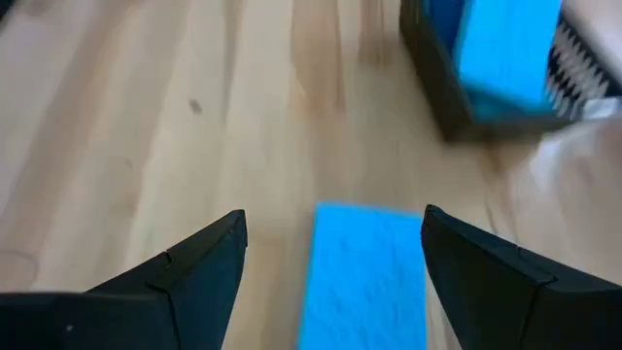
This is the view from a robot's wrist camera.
how much further forward from the fingertips to the black basket @ <581, 82>
Answer in millimetres. Digits only.
120

Please report the up or down distance, in the wrist camera image, between the gripper's pointing line and the black basket @ <581, 82>. Answer in millimetres. Digits only. Positive means down.
-39

left or right for the black basket @ <581, 82>
right

